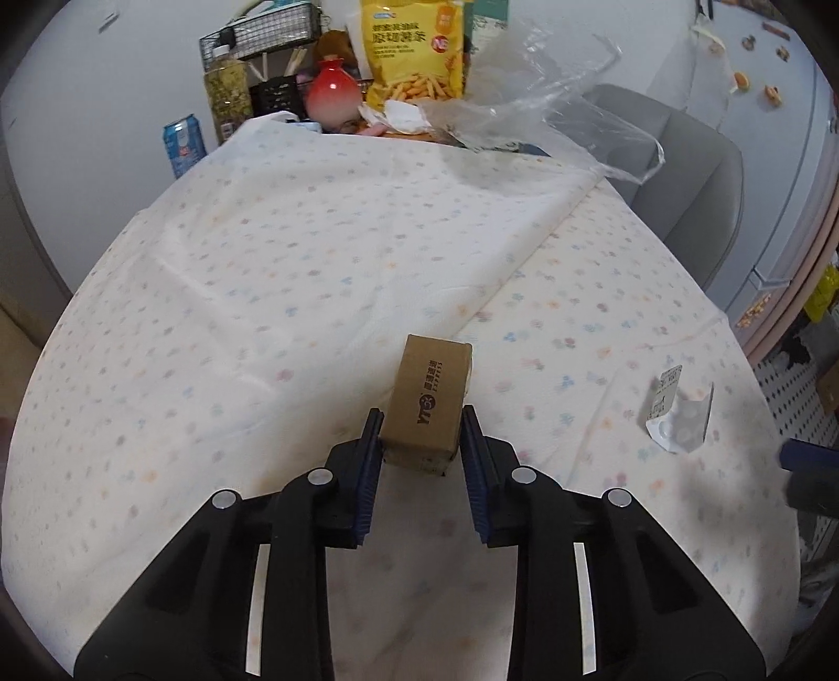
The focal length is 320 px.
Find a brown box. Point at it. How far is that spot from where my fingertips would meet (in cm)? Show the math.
Where the fingertips would meet: pixel (418, 419), depth ≈ 13.1 cm
Brown box: pixel (420, 431), depth ≈ 10.2 cm
Ahead = object depth - fingertip depth = 10.2 - 13.1 = -2.9 cm
Right of the fingertips ≈ 0.1 cm
Down from the fingertips ≈ -0.3 cm
Total distance = √(ahead² + right² + down²) = √((-2.9)² + 0.1² + (-0.3)²) = 2.9 cm
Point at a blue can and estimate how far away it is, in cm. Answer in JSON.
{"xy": [182, 135], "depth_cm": 31.3}
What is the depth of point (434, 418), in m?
0.105
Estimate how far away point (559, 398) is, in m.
0.154
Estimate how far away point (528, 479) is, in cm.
7.6
